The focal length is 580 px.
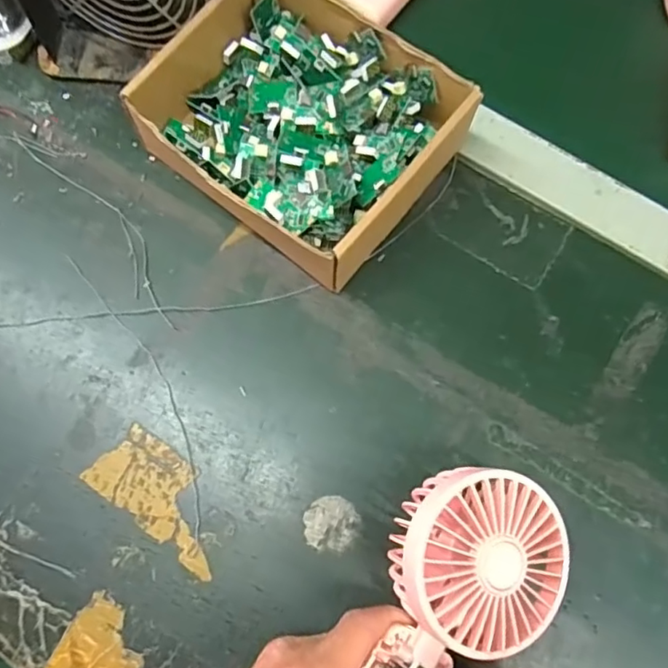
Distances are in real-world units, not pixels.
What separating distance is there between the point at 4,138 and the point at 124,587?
11.70 inches

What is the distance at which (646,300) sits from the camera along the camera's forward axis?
1.216 ft

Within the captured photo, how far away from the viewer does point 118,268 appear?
0.366 meters

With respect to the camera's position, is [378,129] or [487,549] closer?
[487,549]

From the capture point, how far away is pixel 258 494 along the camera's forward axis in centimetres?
32.9

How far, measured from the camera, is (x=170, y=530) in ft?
1.055

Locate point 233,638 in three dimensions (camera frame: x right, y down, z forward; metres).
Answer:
(-0.055, 0.168, 0.305)

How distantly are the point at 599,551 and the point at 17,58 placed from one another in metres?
0.490

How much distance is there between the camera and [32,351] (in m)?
0.349

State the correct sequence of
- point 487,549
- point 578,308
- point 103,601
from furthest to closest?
1. point 578,308
2. point 103,601
3. point 487,549

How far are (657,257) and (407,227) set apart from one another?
6.31 inches

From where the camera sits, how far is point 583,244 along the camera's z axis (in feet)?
1.243

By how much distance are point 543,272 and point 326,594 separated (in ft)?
0.779

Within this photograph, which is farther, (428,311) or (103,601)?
(428,311)

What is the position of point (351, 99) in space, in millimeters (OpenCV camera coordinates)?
(10, -143, 370)

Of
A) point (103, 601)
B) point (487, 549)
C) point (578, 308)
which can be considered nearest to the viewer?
point (487, 549)

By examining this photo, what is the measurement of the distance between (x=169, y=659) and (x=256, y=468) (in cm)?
11.3

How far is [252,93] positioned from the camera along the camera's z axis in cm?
37.6

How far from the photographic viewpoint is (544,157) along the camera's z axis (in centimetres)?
39.6

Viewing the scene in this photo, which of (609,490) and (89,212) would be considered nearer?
(609,490)

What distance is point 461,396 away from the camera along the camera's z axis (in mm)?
351

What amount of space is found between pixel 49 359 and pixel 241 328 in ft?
0.387

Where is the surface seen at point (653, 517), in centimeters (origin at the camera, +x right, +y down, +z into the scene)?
(18.6, 10.8, 33.3)
